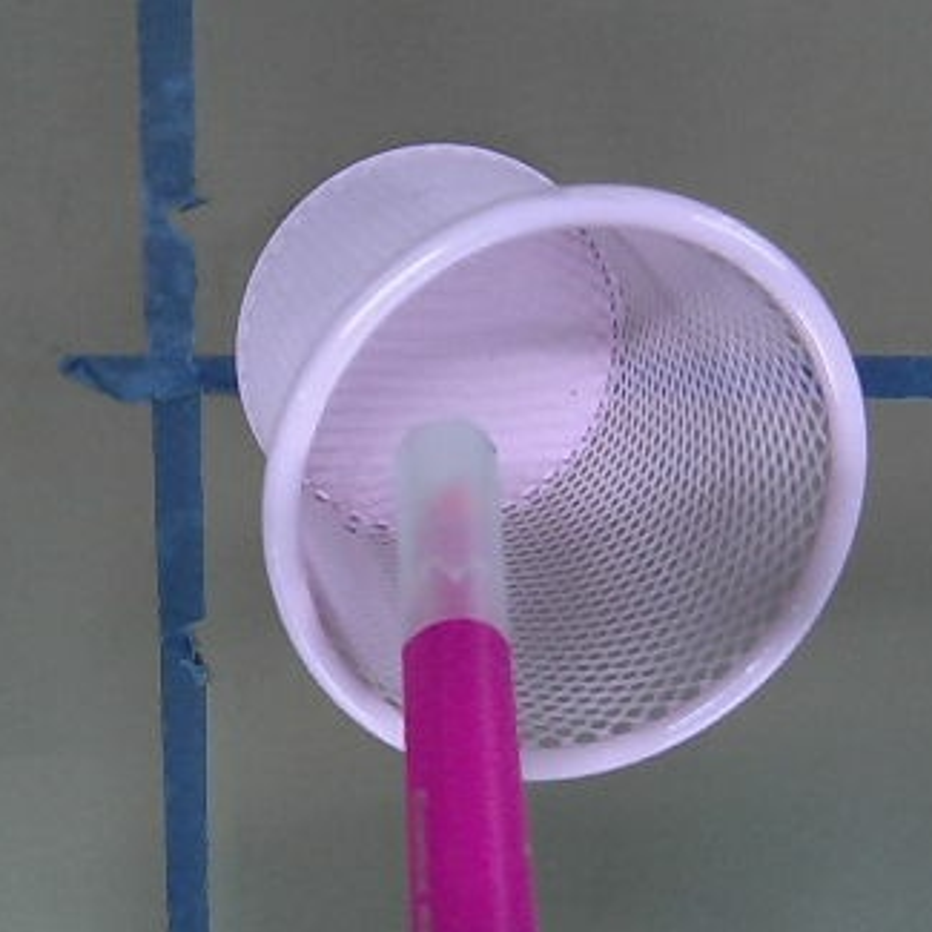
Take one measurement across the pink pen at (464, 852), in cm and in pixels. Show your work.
Actual size ~ 1.5 cm
Edge pixels: (412, 856), (529, 848)
Apparent size = sqrt((529 - 412)**2 + (856 - 848)**2) = 117 px
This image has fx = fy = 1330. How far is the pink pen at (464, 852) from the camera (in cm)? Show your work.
Depth = focal length * actual size / apparent size = 1330 * 1.5 / 117 = 17.1 cm
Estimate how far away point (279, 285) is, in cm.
23.9
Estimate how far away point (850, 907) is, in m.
0.365
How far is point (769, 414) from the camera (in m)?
0.213
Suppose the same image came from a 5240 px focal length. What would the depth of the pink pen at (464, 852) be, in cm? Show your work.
Depth = focal length * actual size / apparent size = 5240 * 1.5 / 117 = 67.2 cm
